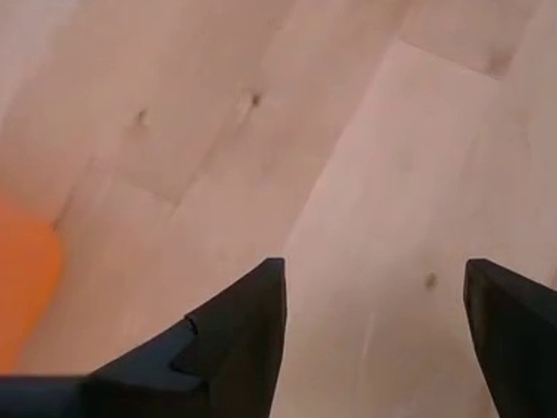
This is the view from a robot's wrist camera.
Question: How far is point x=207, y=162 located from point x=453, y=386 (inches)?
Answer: 5.1 in

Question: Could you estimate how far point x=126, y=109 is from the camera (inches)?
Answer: 8.5 in

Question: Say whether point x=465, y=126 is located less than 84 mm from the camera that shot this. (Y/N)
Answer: N

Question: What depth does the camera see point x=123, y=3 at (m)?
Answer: 0.227 m

